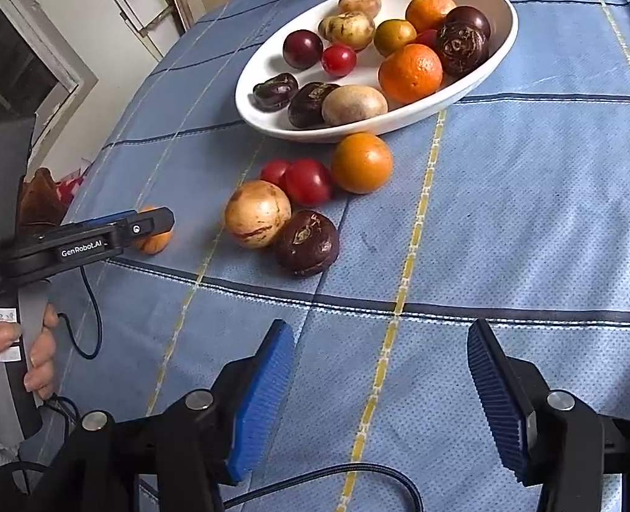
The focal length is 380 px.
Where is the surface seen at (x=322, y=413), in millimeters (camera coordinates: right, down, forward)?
(2, 83, 189)

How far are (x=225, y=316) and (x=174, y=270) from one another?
0.08 m

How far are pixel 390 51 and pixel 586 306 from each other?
24.2 cm

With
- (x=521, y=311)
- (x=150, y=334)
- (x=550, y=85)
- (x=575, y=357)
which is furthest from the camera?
(x=150, y=334)

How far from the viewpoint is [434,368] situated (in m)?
0.17

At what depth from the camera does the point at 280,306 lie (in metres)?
0.23

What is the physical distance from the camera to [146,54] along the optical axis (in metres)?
1.33

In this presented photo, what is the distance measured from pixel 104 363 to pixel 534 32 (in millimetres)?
481

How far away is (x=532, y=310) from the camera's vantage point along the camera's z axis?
162 mm

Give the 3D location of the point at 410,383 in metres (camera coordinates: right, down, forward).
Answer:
(0.045, 0.064, 0.175)

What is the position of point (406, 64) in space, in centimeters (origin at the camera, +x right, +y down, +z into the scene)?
(5.7, -12.7, 22.2)

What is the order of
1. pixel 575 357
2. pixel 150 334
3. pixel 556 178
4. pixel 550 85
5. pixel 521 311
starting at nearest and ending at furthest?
1. pixel 575 357
2. pixel 521 311
3. pixel 556 178
4. pixel 550 85
5. pixel 150 334

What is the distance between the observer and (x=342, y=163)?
22.3 centimetres

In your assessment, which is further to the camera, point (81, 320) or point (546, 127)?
point (81, 320)

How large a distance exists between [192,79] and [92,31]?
1117 mm

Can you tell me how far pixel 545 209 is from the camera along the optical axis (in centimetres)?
18.1

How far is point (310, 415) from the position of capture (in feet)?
0.63

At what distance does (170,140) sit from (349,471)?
39.6 cm

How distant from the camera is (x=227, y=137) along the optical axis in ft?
1.17

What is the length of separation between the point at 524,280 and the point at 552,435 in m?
0.13

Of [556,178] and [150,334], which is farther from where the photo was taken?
[150,334]

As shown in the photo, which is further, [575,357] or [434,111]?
[434,111]

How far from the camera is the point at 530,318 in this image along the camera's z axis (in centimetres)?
16.1
